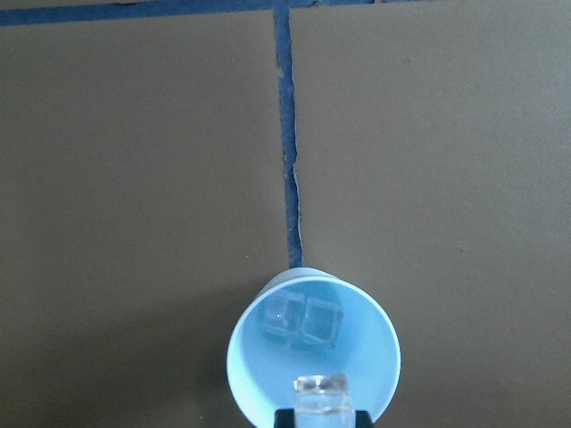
- the spot at pixel (417, 407)–the spot at pixel (370, 83) distance (centimeters): 21
- depth to the spot at pixel (370, 83) (centimeters): 26
- the spot at pixel (5, 26) depth estimate (centimeters): 25
